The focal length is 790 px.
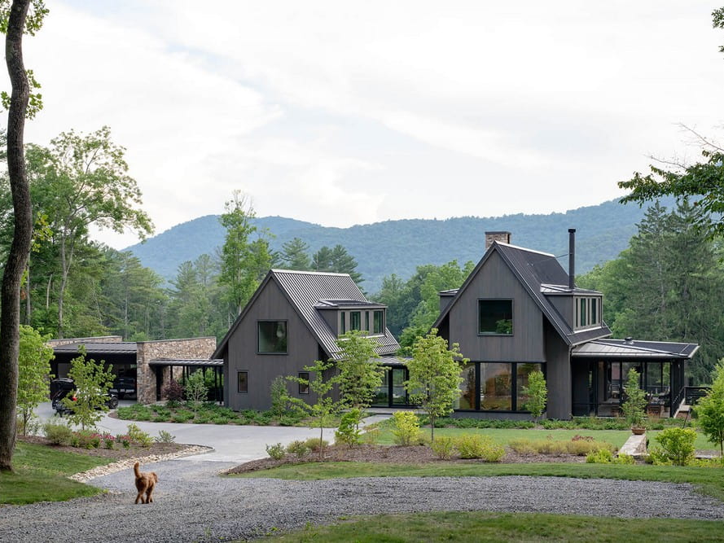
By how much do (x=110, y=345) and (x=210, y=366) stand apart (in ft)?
20.0

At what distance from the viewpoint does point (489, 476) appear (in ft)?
47.3

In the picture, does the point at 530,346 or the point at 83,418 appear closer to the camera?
the point at 83,418

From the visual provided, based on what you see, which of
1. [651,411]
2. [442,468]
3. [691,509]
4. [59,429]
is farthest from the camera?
[651,411]

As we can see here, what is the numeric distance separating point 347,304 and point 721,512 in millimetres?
24981

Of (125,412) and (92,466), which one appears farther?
(125,412)

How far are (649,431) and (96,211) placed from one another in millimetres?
33902

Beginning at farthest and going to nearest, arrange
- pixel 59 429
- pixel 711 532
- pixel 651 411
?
1. pixel 651 411
2. pixel 59 429
3. pixel 711 532

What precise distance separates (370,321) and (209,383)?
8.33m

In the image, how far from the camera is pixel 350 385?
24884 millimetres

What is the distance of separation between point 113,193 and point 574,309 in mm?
28309

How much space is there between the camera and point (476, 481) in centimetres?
1358

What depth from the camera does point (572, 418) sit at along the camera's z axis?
2896cm

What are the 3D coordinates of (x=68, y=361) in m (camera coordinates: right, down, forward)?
(-14.28, 4.35, 38.73)

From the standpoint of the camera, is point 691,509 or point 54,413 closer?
point 691,509

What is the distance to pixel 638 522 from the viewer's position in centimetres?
967

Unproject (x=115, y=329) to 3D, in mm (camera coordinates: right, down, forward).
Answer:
(-20189, 4732, 65206)

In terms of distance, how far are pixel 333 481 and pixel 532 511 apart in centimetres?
474

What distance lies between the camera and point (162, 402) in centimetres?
3684

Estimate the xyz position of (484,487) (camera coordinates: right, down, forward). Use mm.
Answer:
(1986, 3484, 12767)

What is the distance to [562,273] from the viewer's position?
3567cm

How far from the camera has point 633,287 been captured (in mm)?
54955

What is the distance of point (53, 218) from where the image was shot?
4522 cm
